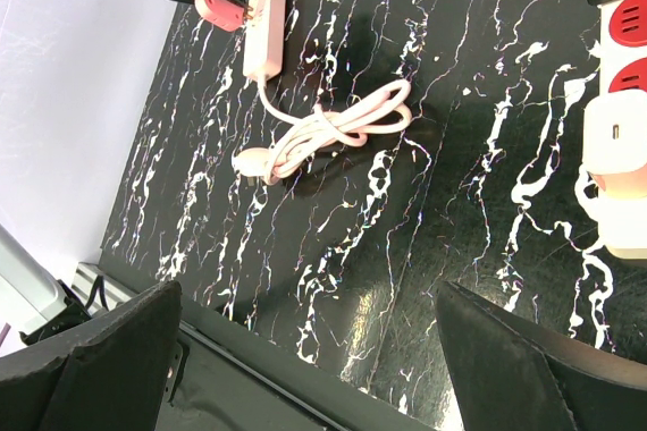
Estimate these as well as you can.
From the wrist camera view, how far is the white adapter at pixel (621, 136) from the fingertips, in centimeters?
Approx. 17.6 centimeters
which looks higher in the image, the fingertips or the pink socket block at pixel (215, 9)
The pink socket block at pixel (215, 9)
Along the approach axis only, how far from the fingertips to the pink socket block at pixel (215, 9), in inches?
Approx. 16.4 inches
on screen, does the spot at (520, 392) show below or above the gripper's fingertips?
Below
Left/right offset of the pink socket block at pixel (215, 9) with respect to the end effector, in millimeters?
Left: 102 millimeters
